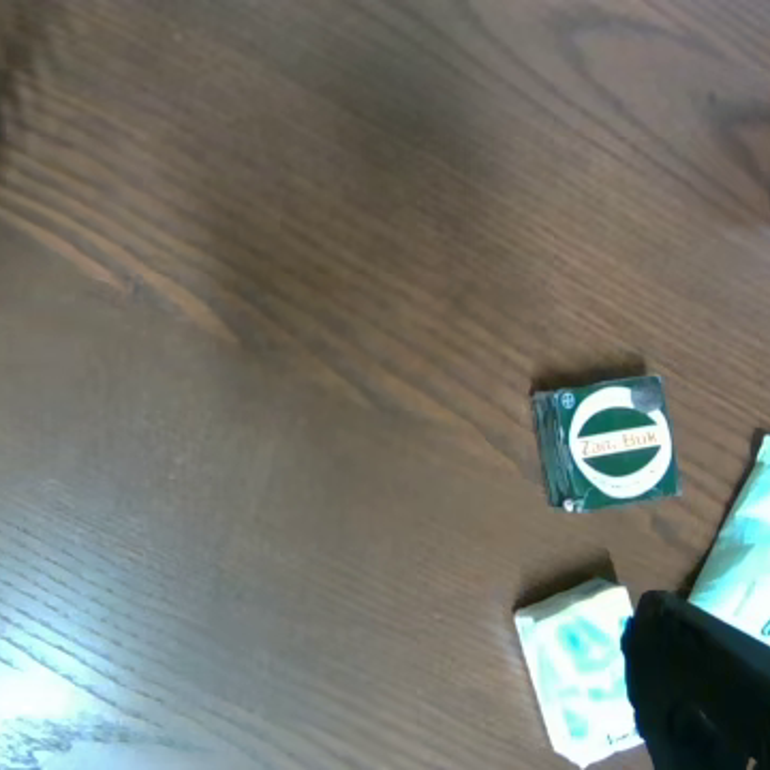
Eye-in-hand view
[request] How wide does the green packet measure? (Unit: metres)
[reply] 0.066 m
